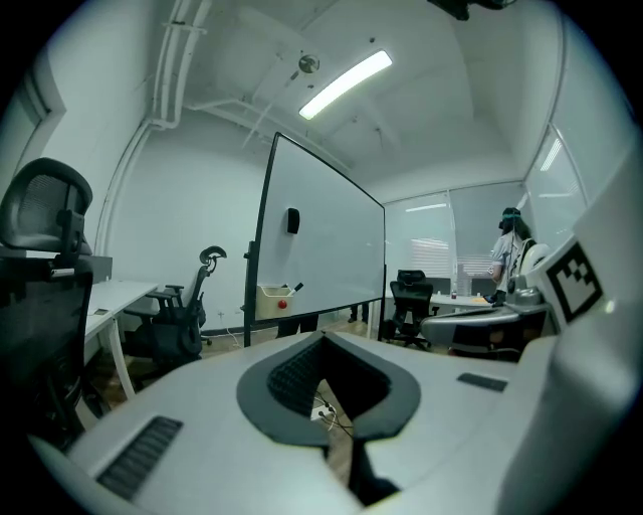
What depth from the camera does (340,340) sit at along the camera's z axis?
0.302 ft

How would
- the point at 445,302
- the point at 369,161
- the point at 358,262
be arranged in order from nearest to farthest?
the point at 358,262 < the point at 445,302 < the point at 369,161

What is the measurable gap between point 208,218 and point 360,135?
306.4 centimetres

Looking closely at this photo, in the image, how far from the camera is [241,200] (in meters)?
2.173

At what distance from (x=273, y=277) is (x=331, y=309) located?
1.323 ft

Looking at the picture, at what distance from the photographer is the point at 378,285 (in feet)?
4.131

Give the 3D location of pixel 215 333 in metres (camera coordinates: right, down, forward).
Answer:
(-1.557, 1.126, 1.831)

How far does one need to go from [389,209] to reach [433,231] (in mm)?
938

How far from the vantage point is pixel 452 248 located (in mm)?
1836

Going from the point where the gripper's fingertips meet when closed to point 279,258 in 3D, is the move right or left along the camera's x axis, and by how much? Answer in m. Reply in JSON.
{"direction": "left", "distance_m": 0.185}

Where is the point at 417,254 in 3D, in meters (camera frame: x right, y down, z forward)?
(1.568, -0.035, 2.232)

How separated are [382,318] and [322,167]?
4.579ft

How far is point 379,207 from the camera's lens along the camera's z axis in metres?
1.329

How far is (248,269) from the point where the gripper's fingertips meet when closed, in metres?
0.514

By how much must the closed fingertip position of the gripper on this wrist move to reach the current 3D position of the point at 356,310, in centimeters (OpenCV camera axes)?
(72.3, 106.1, 292.2)

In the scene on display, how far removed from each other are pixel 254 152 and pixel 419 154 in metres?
3.078

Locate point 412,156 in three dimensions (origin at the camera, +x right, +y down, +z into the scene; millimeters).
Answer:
(1785, -1975, 2386)

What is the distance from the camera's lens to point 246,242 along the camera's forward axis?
2237 mm

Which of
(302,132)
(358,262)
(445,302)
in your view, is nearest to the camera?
(358,262)

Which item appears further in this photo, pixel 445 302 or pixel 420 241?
pixel 420 241

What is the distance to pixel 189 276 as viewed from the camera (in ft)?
5.418

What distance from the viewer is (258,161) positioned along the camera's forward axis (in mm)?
2344

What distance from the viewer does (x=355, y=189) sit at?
105.9cm

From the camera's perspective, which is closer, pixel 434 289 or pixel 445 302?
pixel 445 302

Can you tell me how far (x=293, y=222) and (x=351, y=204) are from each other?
1.759 feet

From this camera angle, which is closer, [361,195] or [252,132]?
[361,195]

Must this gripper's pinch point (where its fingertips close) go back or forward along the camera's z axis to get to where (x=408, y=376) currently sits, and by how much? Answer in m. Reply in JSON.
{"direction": "back", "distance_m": 0.060}
